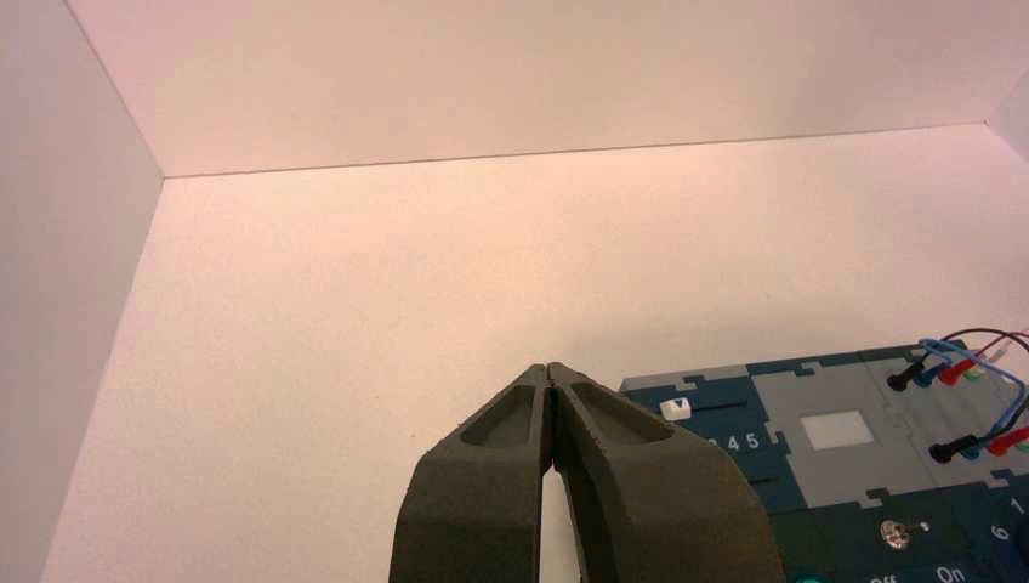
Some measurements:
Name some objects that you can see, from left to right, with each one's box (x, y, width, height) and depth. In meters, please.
black banana plug: [887, 361, 38, 31]; 0.400 m
black banana plug: [928, 435, 50, 29]; 0.368 m

